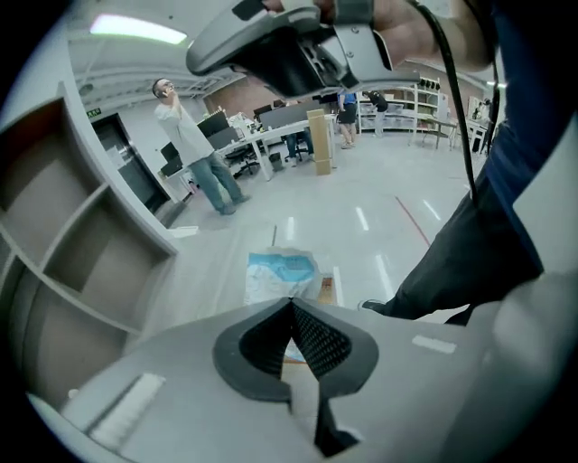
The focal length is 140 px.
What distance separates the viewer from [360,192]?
4.836ft

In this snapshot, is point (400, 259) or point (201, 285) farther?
point (400, 259)

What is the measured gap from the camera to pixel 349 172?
1.846 m

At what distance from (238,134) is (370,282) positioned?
8.161 feet

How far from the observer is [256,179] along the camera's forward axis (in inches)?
98.80

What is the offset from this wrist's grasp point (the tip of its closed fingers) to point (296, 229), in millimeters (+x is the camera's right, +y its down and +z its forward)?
(63, -63, 1227)

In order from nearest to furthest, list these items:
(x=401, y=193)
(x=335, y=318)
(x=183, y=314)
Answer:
1. (x=335, y=318)
2. (x=183, y=314)
3. (x=401, y=193)

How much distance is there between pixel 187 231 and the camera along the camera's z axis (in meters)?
0.792

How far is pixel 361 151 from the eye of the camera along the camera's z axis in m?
2.321

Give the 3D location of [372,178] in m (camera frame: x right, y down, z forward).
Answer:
(1.121, -0.698, 1.606)

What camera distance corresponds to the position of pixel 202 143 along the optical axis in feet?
4.176

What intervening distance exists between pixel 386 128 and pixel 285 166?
388.5 centimetres

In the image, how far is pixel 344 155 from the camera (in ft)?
7.534

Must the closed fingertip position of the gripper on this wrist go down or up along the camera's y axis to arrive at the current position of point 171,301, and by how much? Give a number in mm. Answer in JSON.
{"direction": "down", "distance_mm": 112}

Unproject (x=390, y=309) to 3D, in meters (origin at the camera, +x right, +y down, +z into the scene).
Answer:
(0.490, 0.386, 0.513)

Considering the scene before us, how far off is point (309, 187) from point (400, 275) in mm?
1462

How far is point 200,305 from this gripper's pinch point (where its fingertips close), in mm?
232

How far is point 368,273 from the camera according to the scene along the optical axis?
85.7 centimetres

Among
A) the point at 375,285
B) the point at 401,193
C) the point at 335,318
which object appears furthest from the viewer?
the point at 401,193

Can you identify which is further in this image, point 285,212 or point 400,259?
point 285,212

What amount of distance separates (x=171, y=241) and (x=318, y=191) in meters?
1.622

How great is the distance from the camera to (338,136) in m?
3.215

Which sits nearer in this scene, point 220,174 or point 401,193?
point 401,193

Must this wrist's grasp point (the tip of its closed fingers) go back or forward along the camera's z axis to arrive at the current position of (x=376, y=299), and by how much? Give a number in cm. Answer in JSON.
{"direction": "forward", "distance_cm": 62.0}

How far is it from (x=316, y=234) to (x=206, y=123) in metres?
2.356

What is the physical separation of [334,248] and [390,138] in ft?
12.357

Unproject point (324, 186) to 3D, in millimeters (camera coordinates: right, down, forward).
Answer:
(466, -577, 1725)
